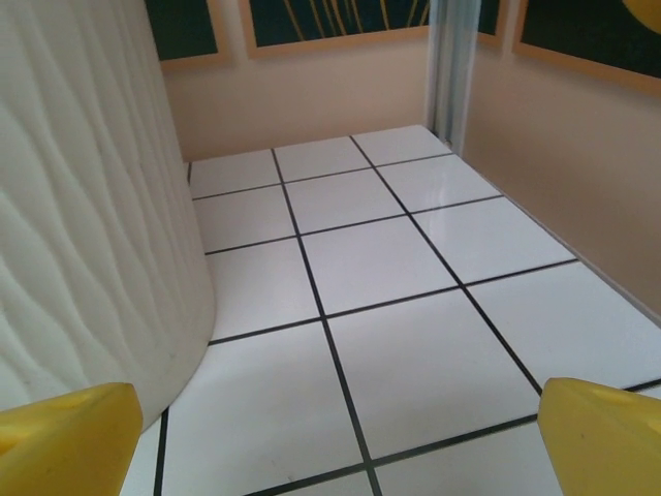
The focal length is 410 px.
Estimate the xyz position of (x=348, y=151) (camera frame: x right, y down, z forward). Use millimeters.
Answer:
(22, -119, 480)

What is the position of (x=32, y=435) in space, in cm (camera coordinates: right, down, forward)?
(-4.9, 3.0, 6.7)

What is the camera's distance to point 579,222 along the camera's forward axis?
362mm

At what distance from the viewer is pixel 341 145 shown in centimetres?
49.6

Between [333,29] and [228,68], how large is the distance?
12.7 centimetres

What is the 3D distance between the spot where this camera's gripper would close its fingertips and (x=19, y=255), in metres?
0.120

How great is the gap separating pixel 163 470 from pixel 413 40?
49.9cm

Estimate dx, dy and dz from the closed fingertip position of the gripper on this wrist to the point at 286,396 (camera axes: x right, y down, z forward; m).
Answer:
(-0.026, 0.046, 0.134)

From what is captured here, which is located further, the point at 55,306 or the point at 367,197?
the point at 367,197

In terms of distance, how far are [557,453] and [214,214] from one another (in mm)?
350

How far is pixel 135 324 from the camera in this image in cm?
19.0

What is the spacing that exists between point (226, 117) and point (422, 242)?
29.9 centimetres

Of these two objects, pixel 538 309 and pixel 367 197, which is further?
pixel 367 197

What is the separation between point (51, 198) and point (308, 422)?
15.5cm

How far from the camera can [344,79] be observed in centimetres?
49.6

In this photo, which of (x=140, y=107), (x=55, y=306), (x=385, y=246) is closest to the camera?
(x=55, y=306)

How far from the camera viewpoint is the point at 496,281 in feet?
0.941

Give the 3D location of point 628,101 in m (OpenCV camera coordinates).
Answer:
(0.223, -0.113, 0.302)

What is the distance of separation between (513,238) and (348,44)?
11.93 inches

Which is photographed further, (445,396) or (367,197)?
(367,197)

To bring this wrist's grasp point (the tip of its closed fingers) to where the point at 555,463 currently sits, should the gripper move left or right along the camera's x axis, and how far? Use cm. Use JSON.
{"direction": "right", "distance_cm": 4.7}

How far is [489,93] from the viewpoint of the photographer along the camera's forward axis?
455 millimetres

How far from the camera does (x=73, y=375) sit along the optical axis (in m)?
0.172

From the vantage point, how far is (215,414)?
0.723 feet

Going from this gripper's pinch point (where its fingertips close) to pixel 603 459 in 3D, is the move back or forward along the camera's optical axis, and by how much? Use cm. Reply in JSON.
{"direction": "back", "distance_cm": 2.1}

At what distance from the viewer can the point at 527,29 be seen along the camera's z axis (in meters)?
0.389

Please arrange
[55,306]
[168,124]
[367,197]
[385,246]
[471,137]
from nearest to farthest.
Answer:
[55,306], [168,124], [385,246], [367,197], [471,137]
